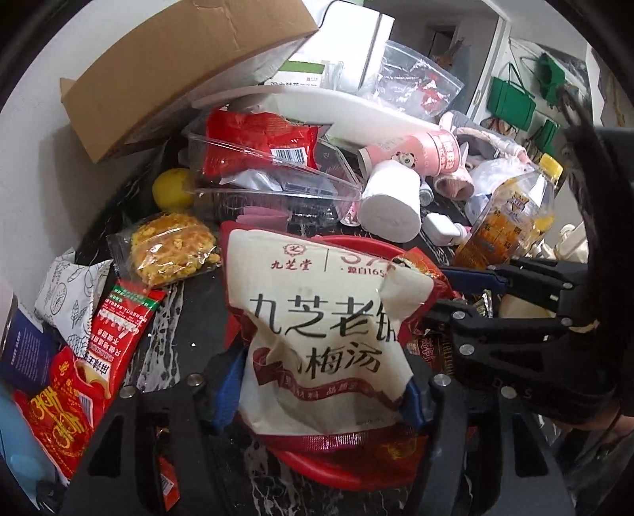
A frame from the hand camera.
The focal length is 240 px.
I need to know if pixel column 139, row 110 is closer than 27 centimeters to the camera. Yes.
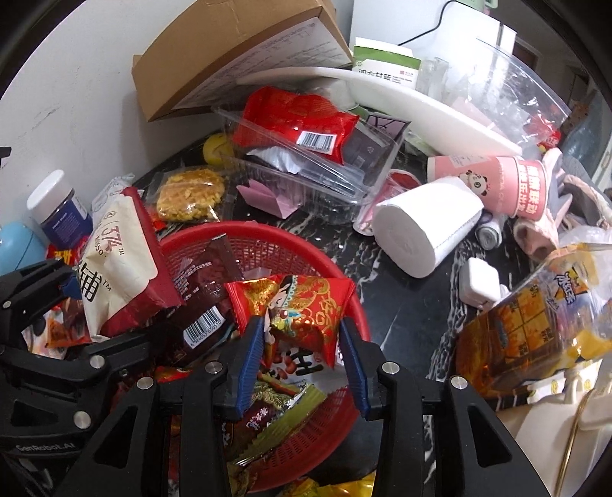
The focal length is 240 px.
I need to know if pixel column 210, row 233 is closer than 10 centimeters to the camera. No.
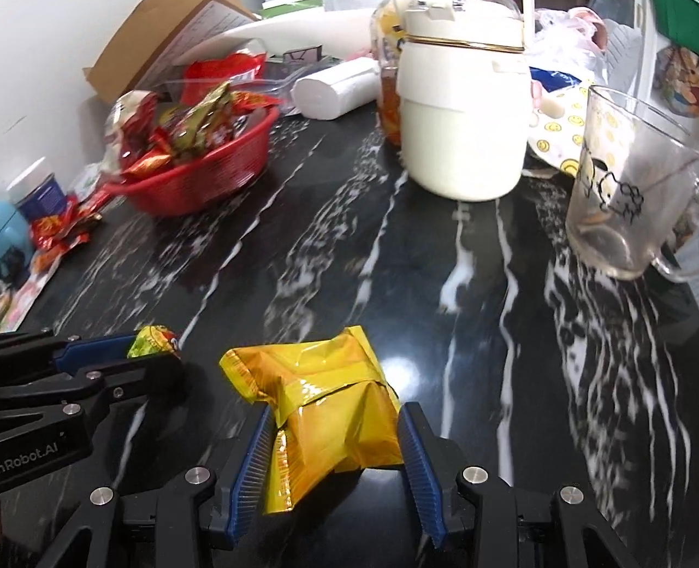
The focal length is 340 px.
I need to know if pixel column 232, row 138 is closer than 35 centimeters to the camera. Yes.
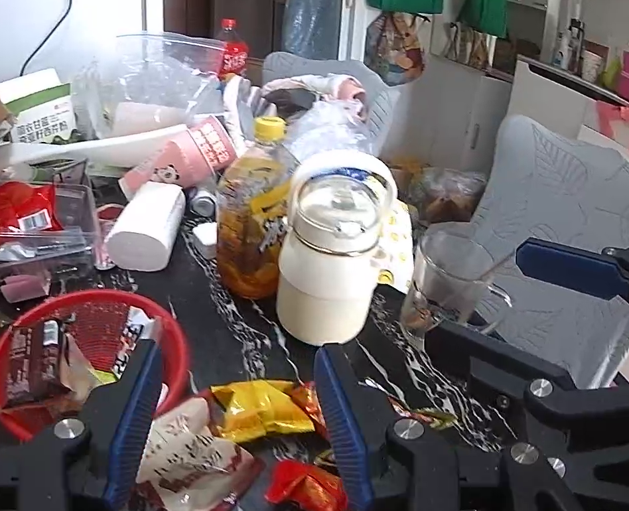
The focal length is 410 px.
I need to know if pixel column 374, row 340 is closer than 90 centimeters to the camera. Yes.
